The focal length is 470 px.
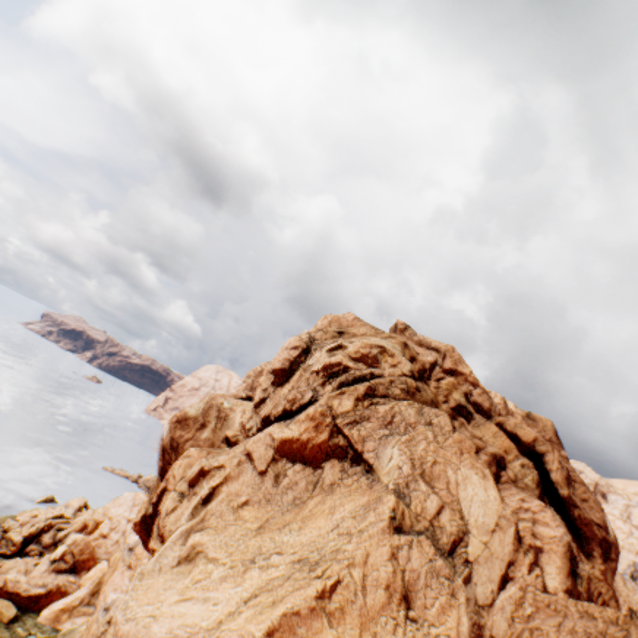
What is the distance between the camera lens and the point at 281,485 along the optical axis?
30260 mm

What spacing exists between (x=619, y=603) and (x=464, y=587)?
2188 inches

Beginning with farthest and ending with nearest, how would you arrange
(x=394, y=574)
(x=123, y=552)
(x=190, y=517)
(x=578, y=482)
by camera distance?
1. (x=123, y=552)
2. (x=578, y=482)
3. (x=190, y=517)
4. (x=394, y=574)

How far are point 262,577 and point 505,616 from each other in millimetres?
13585

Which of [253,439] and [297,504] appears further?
[253,439]

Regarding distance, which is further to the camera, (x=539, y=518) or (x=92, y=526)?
(x=92, y=526)

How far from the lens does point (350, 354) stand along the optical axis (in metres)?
34.7

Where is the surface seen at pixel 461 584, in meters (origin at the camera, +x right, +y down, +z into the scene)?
(7.83, 14.37, 26.43)

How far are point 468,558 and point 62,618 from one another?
41996mm

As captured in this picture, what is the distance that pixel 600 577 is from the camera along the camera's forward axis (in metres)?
35.4

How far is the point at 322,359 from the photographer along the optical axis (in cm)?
3474

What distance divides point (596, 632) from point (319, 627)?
14111 millimetres

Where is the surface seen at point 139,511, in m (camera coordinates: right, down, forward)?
(-12.78, 13.99, 36.51)

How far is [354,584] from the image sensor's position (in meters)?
24.6

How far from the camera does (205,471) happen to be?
30952mm

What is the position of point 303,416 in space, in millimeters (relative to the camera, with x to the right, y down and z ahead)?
(-850, 6502, 31780)

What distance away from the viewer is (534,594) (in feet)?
92.0

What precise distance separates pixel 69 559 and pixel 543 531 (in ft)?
157

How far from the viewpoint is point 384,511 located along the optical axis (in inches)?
1073

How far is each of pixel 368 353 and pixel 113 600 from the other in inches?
1136

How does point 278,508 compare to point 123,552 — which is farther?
point 123,552

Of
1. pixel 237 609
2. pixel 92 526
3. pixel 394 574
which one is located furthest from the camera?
pixel 92 526

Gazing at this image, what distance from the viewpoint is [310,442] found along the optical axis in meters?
31.1
